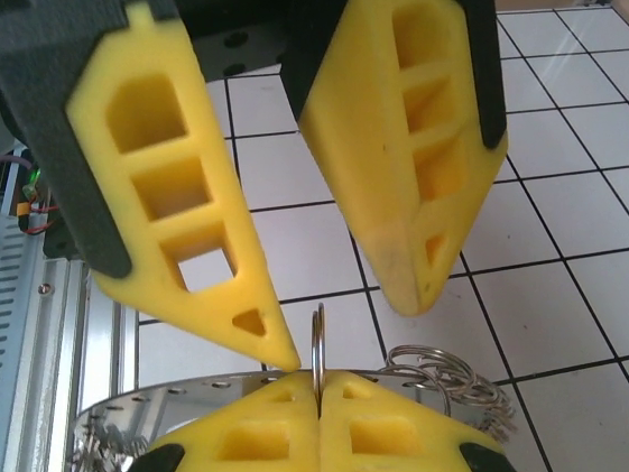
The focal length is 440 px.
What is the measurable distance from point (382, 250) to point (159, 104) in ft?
0.174

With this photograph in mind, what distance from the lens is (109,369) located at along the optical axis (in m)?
0.347

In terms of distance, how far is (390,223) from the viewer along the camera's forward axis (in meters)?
0.088

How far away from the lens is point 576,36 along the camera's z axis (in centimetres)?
63.5

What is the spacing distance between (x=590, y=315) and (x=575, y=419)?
0.099 m

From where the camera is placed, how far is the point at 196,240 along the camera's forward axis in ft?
0.251

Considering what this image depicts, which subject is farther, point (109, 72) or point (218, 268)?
point (218, 268)

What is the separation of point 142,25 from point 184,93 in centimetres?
1.1

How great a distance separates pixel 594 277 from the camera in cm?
42.4

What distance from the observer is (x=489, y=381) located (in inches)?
14.51

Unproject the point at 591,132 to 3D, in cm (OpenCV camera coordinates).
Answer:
(33.3, -12.4, 53.1)

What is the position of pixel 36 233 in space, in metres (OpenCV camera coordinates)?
(-0.255, -0.002, 0.399)

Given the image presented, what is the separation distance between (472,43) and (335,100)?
1.14 inches

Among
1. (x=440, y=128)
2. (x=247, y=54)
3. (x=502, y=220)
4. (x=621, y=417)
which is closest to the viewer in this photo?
(x=440, y=128)

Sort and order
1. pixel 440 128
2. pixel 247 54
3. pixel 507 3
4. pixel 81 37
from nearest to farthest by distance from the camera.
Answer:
pixel 81 37
pixel 440 128
pixel 247 54
pixel 507 3

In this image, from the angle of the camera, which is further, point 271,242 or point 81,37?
point 271,242

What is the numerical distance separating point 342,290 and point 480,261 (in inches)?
5.45

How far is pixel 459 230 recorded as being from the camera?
0.087 meters

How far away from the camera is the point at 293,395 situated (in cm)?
8.1

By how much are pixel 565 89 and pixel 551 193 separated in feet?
0.611

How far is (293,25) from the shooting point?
0.106m

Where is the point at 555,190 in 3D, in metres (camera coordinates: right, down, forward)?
(0.260, -0.050, 0.479)

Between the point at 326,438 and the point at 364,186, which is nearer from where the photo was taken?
the point at 326,438
